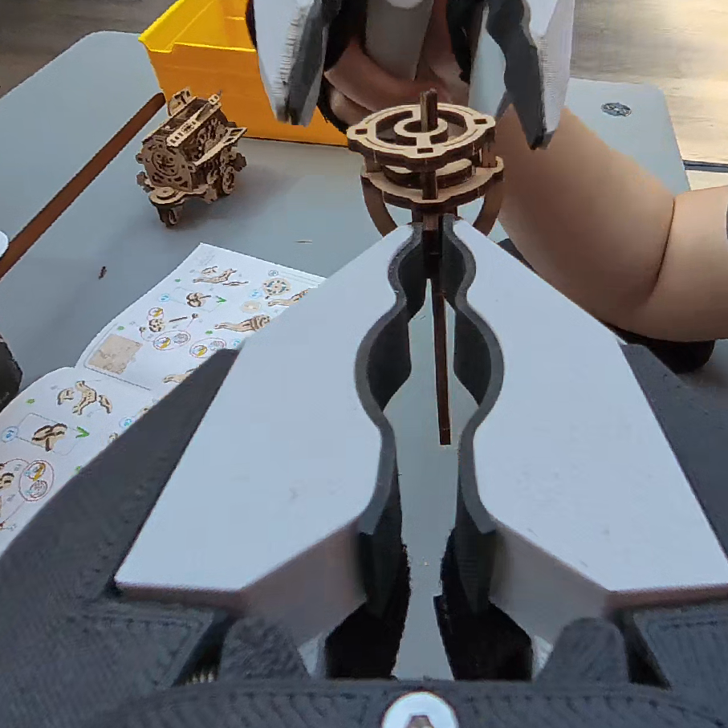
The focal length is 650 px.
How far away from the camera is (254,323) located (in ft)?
1.627

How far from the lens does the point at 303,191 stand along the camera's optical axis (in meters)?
0.613

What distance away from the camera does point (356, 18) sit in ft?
0.726

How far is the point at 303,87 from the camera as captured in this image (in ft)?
0.449

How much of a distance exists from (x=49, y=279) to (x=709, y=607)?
1.844 feet

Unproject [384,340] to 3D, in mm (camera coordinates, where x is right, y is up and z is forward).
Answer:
(4, 4, 101)

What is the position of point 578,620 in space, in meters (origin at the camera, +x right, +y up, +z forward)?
(0.021, -0.024, 0.063)

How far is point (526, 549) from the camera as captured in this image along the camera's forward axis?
0.069 metres

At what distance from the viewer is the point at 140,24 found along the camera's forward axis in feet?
9.073

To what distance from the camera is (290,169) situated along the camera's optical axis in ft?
2.095

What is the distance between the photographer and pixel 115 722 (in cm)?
5.8

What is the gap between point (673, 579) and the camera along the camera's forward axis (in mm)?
65

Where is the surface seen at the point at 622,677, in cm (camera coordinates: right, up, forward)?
(2.3, -2.7, 5.9)
